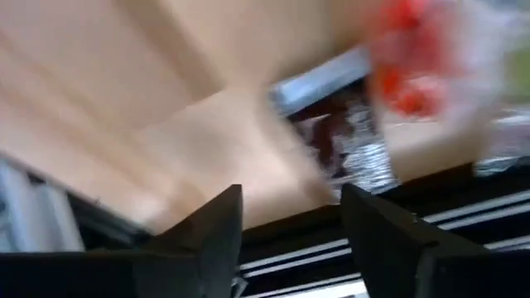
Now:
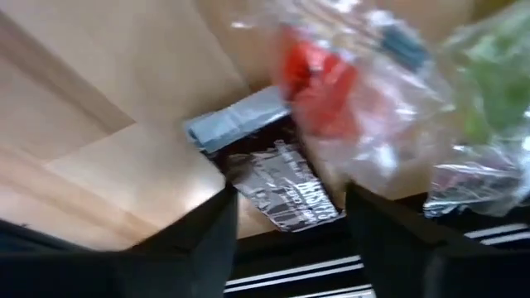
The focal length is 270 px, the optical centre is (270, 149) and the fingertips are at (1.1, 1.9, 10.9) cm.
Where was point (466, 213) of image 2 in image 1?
[523, 170]
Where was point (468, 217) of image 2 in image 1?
[523, 175]
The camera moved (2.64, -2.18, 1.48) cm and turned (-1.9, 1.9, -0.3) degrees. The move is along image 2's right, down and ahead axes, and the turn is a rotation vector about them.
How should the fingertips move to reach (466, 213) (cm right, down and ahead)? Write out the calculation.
Same point in image 1: (523, 170)
Lens distortion: small
Corrected for the turn = (523, 170) rotated by (1.9, -1.9, 0.3) degrees = (506, 162)
Parallax in y = 162 - 213 = -51 px
Pixels from centre = 162 - 149 = 13 px
Depth = (focal length * move down - pixels from centre * move ahead) / parallax = (270 * (-2.18) - 13 * 1.48) / (-51) = (-588.6 - 19.24) / (-51) = -607.84 / (-51) = 11.9 cm
Right of the camera: about 8.8 cm
Down from the camera: about 2.9 cm
From the fingertips = (right, down, depth) - fingertips = (8.8, 2.9, 11.9) - (1.1, 1.9, 10.9) = (7.7, 1.0, 1.0) cm
Between the fingers? no
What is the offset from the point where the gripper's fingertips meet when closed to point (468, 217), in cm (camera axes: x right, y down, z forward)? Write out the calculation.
Same point in image 1: (523, 175)
Lens distortion: small
Corrected for the turn = (523, 175) rotated by (1.9, -1.9, 0.3) degrees = (506, 167)
Parallax in y = 167 - 217 = -50 px
Pixels from centre = 167 - 149 = 18 px
Depth = (focal length * move down - pixels from centre * move ahead) / parallax = (270 * (-2.18) - 18 * 1.48) / (-50) = (-588.6 - 26.64) / (-50) = -615.24 / (-50) = 12.3 cm
Right of the camera = (x - centre x) * depth / focal length = (468 - 270) * 12.3 / 270 = 9.0 cm
Down from the camera = (y - centre y) * depth / focal length = (217 - 149) * 12.3 / 270 = 3.1 cm
From the fingertips = (right, down, depth) - fingertips = (9.0, 3.1, 12.3) - (1.1, 1.9, 10.9) = (7.9, 1.2, 1.4) cm
Between the fingers? no
